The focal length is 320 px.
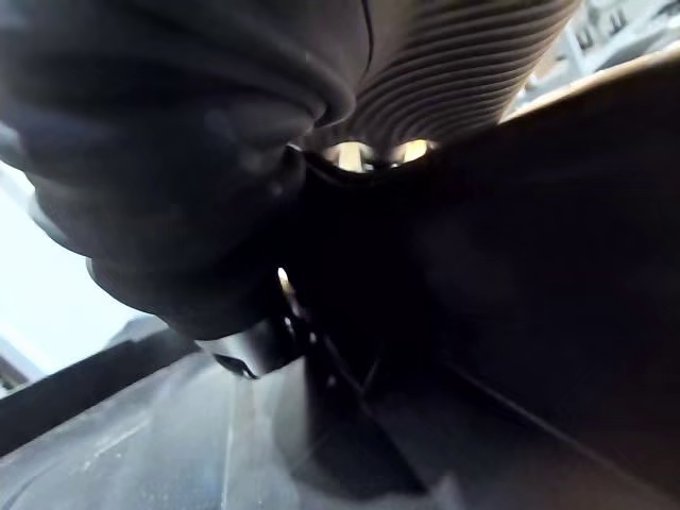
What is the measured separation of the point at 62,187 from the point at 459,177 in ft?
0.25

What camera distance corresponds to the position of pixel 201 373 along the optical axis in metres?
0.17

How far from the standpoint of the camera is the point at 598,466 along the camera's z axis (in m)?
0.07

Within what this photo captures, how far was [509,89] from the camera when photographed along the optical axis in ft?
0.25

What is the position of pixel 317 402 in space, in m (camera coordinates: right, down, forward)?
(-0.005, 0.044, 0.105)

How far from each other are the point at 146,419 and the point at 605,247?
0.18 m

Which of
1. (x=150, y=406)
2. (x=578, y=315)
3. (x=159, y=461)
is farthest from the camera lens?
(x=150, y=406)

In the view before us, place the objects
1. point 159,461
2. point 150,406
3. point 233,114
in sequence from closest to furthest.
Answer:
point 233,114 < point 159,461 < point 150,406

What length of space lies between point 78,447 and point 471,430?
0.21 m

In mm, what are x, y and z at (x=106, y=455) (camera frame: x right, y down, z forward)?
(-99, 84, 143)

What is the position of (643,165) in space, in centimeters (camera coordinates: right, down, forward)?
(5.5, -1.8, 5.6)

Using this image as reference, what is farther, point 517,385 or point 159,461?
point 159,461

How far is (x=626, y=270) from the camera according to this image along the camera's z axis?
0.201 feet

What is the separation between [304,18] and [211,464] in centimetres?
11.7

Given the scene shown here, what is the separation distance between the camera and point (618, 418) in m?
0.07

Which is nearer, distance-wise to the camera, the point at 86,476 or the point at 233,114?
the point at 233,114

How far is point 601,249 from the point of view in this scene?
0.06m

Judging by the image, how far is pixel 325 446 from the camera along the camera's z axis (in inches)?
3.58

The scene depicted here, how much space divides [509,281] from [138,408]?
18.6 centimetres

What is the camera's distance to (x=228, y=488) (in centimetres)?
9.0

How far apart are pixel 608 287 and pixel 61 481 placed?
20.8 cm

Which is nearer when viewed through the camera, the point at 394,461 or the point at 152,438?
the point at 394,461

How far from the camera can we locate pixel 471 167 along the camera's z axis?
73 millimetres
